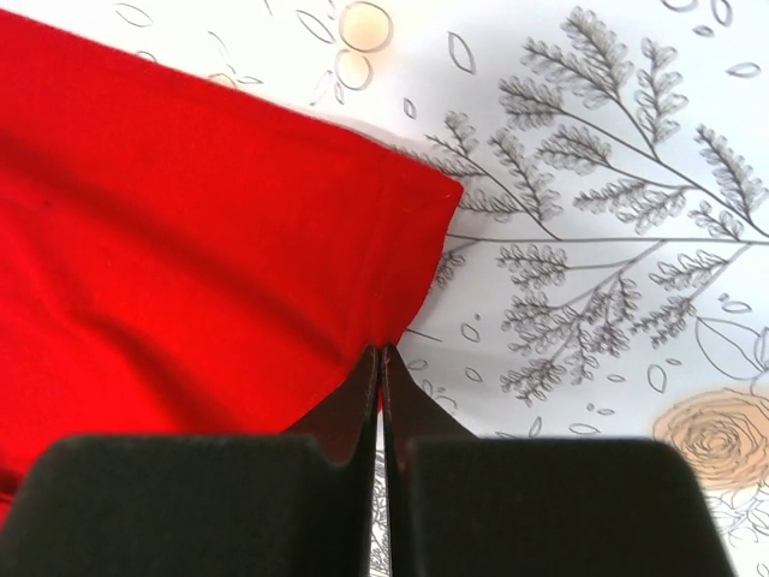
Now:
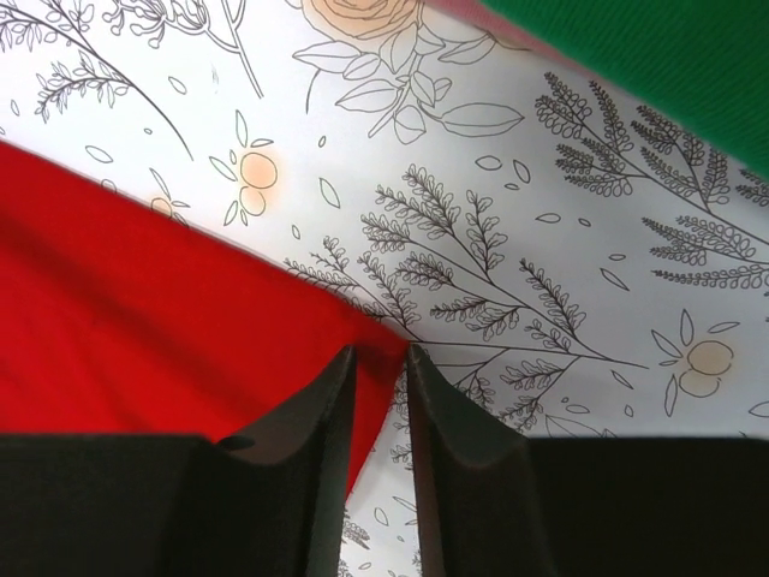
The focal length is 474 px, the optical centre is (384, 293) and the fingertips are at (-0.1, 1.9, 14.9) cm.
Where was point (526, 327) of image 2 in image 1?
[691, 212]
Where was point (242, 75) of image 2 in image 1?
out of view
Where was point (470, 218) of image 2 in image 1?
[642, 76]
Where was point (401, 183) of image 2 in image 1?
[559, 34]
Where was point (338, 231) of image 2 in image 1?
[466, 104]
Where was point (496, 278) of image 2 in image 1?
[664, 153]
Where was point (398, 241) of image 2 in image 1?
[544, 112]
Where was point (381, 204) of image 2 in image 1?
[528, 65]
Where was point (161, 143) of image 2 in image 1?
out of view
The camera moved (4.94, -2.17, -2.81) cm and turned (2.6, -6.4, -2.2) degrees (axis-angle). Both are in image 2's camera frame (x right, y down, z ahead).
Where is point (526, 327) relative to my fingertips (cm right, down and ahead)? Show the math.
Match in image 1: (691, 212)
Lens distortion: small
Corrected for the turn = (691, 212) rotated by (-2.6, 6.4, 2.2) degrees = (773, 242)
Shift in x = 773 − 526 = 247 px
Pixels from centre = 773 − 384 = 389 px
Depth = (focal length × move right − pixels from centre × move ahead) / shift = (474 × 4.94 − 389 × (-2.81)) / 247 = (2341.56 − (-1093.09)) / 247 = 3434.65 / 247 = 13.9 cm
Right of the camera = (x − centre x) × depth / focal length = (526 − 384) × 13.9 / 474 = 4.2 cm
Down from the camera = (y − centre y) × depth / focal length = (327 − 293) × 13.9 / 474 = 1.0 cm
Offset = (right, down, depth) − fingertips = (4.2, 1.0, 13.9) − (-0.1, 1.9, 14.9) = (4.3, -0.9, -1.0) cm
Is that point where the fingertips would close? maybe
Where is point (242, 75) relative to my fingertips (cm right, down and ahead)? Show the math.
Match in image 1: out of view, so can't triangulate
Depth by eye ≈ 13.5 cm
Right of the camera = (x − centre x) × depth / focal length = (242 − 384) × 13.5 / 474 = -4.0 cm
Down from the camera = (y − centre y) × depth / focal length = (75 − 293) × 13.5 / 474 = -6.2 cm
Offset = (right, down, depth) − fingertips = (-4.0, -6.2, 13.5) − (-0.1, 1.9, 14.9) = (-3.9, -8.1, -1.4) cm
Is that point where the fingertips would close? no
